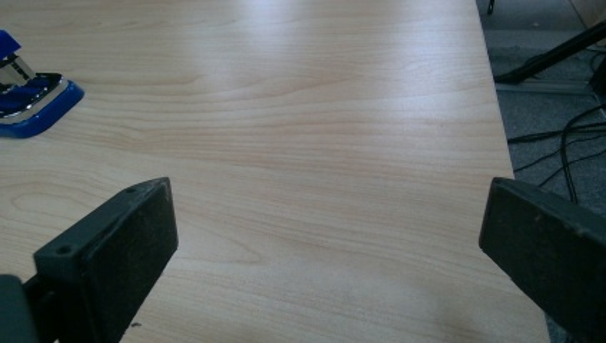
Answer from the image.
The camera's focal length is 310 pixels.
100 cm: is pixel (560, 72) farther than that from the camera?

Yes.

Does pixel (485, 275) appear closer to the camera than the stapler at (33, 100) in this picture?

Yes.

If I drew a straight line from pixel (605, 83) to the stapler at (33, 100), how long would it be? No need to be exact.

Approx. 165 cm.

Is the distance from the camera to pixel (605, 83) smaller than the distance from the camera to pixel (596, 166)?

No.

please estimate depth for pixel (283, 256)
No need to be exact.

Approx. 13 cm.

How far does the camera sit from pixel (442, 286)? No need to be exact.

Approx. 11 cm.

Pixel (519, 135) — depth? No need to be exact.

Approx. 110 cm.

